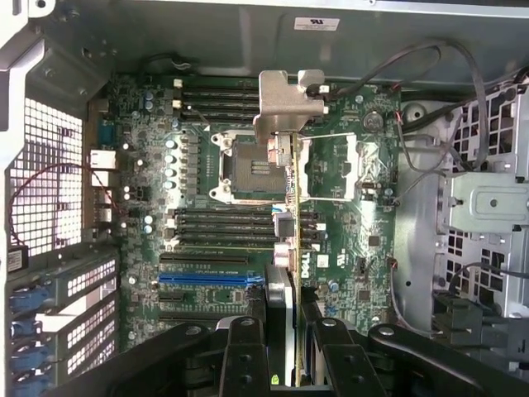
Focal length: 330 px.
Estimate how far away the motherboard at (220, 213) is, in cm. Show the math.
Real size: about 28.1 cm
Opposite edges: (120, 212), (393, 215)
Size in the image = sqrt((393 - 120)^2 + (215 - 212)^2) = 273 px
Depth = focal length * real size / size in the image = 330 * 28.1 / 273 = 34.0 cm
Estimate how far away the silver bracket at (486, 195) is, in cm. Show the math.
Real size: about 4.9 cm
Opposite edges: (486, 173), (486, 232)
Size in the image = 232 - 173 = 59 px
Depth = focal length * real size / size in the image = 330 * 4.9 / 59 = 27.4 cm
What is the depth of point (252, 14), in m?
0.208
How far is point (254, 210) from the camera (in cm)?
33.4
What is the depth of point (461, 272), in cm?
32.6
